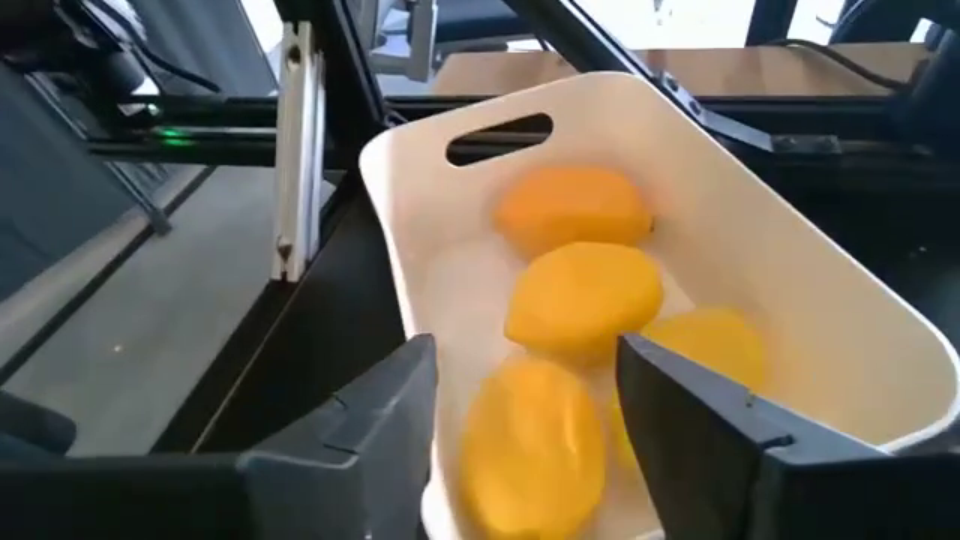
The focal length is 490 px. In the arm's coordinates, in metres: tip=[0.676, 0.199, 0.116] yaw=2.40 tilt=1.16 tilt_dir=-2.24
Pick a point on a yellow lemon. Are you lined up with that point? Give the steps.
Yellow lemon: at (534, 432)
Going straight down, the gripper lands at: (554, 475)
Offset right in the image ≈ -0.006 m
Offset up in the image ≈ 0.015 m
Image right, in the arm's axes = (cos(yaw), sin(yaw)) = (cos(2.40), sin(2.40)) = (-0.737, 0.675)
Image up, in the arm's axes = (-sin(yaw), cos(yaw)) = (-0.675, -0.737)
Move = offset right × image right + offset up × image up = -0.006 × (-0.737, 0.675) + 0.015 × (-0.675, -0.737) = (-0.006, -0.015) m
Goal = tip + move = (0.676, 0.199) + (-0.006, -0.015) = (0.670, 0.184) m
Length of the move = √((-0.006)² + (-0.015)²) = 0.016 m
Lined up (within 0.02 m)? 0.016 < 0.02, so yes
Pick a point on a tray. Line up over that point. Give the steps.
Tray: at (780, 270)
Going straight down, the gripper lands at: (554, 475)
Offset right in the image ≈ 0.087 m
Offset up in the image ≈ 0.058 m
Image right, in the arm's axes = (cos(yaw), sin(yaw)) = (cos(2.40), sin(2.40)) = (-0.737, 0.675)
Image up, in the arm's axes = (-sin(yaw), cos(yaw)) = (-0.675, -0.737)
Move = offset right × image right + offset up × image up = 0.087 × (-0.737, 0.675) + 0.058 × (-0.675, -0.737) = (-0.103, 0.016) m
Goal = tip + move = (0.676, 0.199) + (-0.103, 0.016) = (0.573, 0.215) m
Length of the move = √((-0.103)² + 0.016²) = 0.104 m
Already lined up (within 0.02 m)? 0.104 ≥ 0.02, so no
